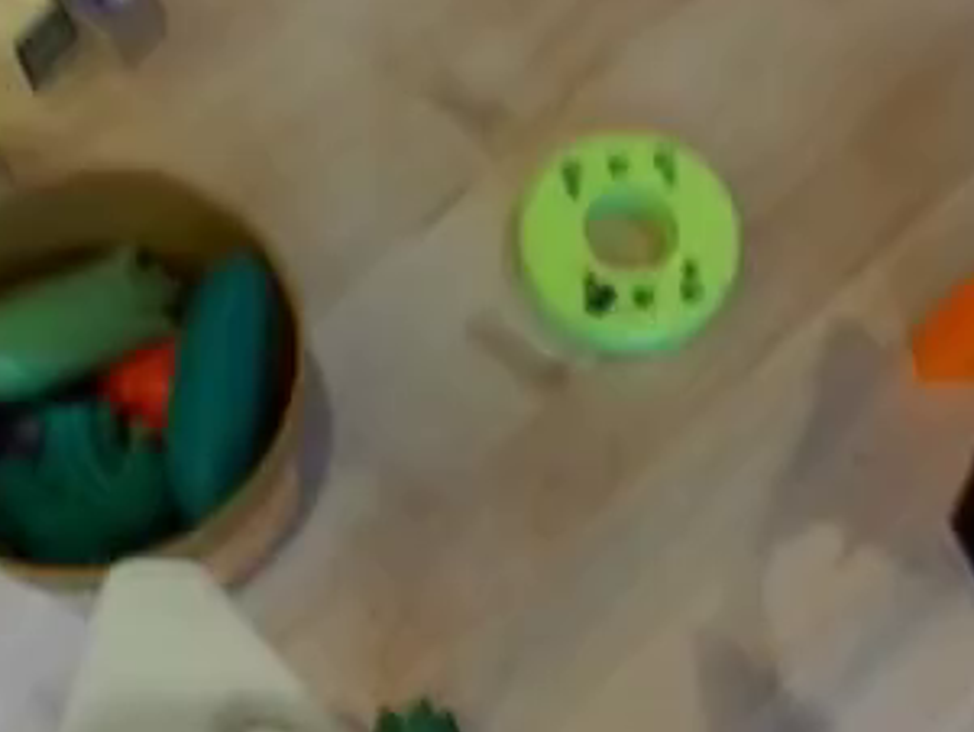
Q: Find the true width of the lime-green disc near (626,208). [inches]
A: Best guess: 3.6 inches.
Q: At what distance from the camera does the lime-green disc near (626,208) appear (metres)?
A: I'd say 0.493 metres.
